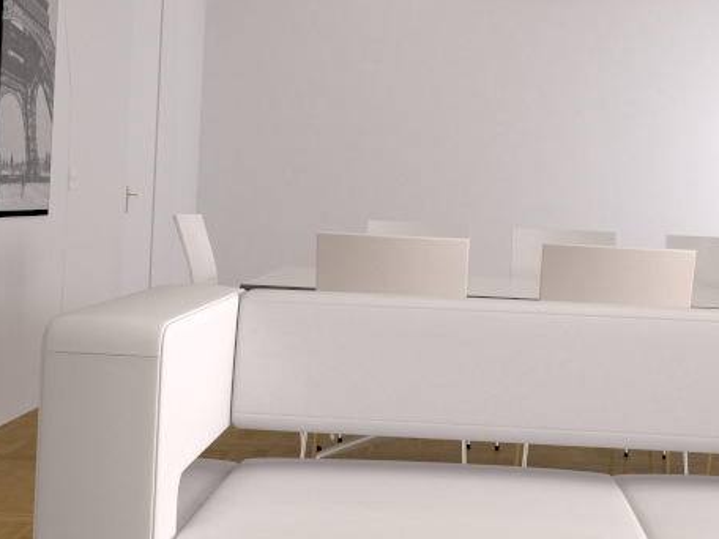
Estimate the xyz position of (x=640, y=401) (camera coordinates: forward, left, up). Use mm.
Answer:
(2628, -533, -249)

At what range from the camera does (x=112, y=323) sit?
6.85ft

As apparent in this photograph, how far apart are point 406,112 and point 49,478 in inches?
346

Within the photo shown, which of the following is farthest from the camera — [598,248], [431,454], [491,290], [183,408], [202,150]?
[202,150]

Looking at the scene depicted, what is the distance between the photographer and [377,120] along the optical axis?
10.7 meters

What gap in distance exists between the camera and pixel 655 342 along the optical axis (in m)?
2.64

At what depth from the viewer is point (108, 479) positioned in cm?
208

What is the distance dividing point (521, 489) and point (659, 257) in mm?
1847

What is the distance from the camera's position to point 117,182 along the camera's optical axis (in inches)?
304

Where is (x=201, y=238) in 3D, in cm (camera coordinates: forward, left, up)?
(555, 62, 12)

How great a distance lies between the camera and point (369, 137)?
35.2 feet

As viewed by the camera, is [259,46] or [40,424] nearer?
[40,424]

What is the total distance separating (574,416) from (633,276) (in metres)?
1.71

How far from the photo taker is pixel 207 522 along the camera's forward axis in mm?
2272

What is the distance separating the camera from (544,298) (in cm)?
435

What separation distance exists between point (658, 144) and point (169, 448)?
8897mm

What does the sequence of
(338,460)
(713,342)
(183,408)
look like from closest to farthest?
(183,408) < (713,342) < (338,460)

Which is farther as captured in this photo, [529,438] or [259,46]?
[259,46]

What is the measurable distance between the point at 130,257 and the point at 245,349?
6.14m

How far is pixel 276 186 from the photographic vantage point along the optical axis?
1080cm

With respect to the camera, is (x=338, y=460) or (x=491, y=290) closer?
(x=338, y=460)

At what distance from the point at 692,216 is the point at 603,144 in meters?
0.89

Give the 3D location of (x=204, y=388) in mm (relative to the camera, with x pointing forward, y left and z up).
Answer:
(2399, 262, -201)
